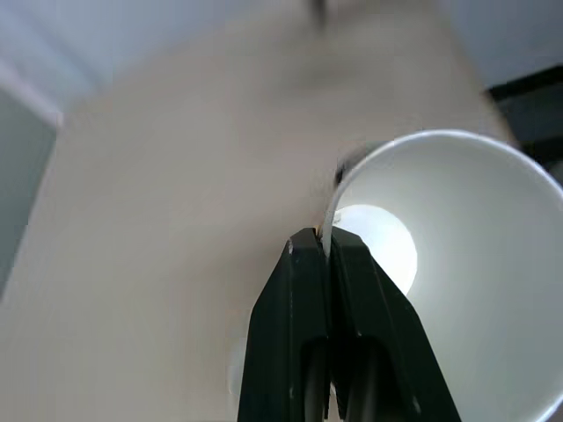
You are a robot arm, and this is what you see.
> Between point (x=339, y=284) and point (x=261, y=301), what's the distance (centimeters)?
Looks like 1.5cm.
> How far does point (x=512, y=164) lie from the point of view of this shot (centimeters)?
Depth: 8.2cm.
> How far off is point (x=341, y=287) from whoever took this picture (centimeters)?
I'd estimate 6.7cm.
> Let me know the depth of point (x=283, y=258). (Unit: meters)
It's 0.075m away.
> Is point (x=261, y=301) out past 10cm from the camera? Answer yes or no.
no
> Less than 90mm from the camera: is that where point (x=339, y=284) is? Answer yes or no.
yes
